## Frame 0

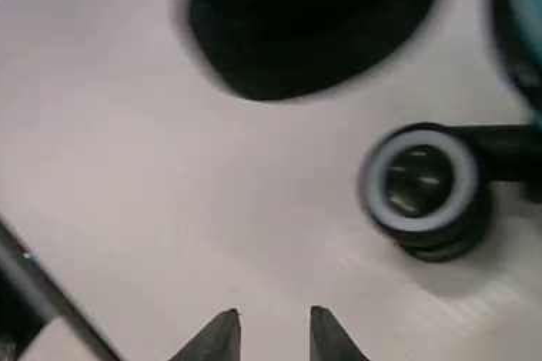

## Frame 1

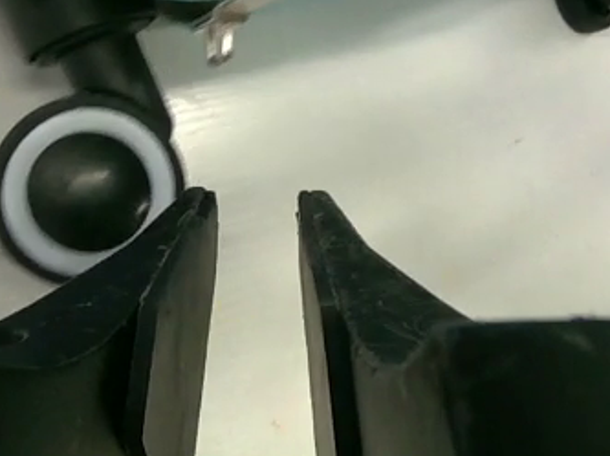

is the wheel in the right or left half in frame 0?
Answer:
Right
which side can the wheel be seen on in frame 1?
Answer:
Left
